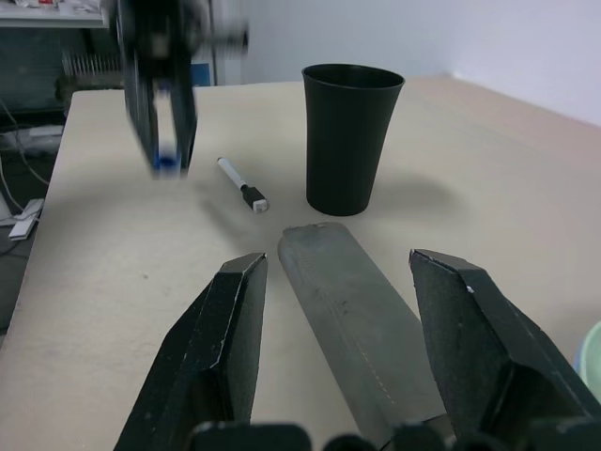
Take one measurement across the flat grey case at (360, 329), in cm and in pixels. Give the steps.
Actual size ≈ 5.3 cm
Opposite edges: (321, 348), (408, 307)
Apparent size = √((408 − 321)² + (348 − 307)²) = 96 px
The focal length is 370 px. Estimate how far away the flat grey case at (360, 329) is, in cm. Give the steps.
Distance = focal length × actual size ÷ apparent size = 370 × 5.3 ÷ 96 = 20.4 cm
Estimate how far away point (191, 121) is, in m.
0.235
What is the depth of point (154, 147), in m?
0.215
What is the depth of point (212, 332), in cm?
6.6
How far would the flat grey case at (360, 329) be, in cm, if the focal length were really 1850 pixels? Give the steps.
Distance = focal length × actual size ÷ apparent size = 1850 × 5.3 ÷ 96 = 102.1 cm
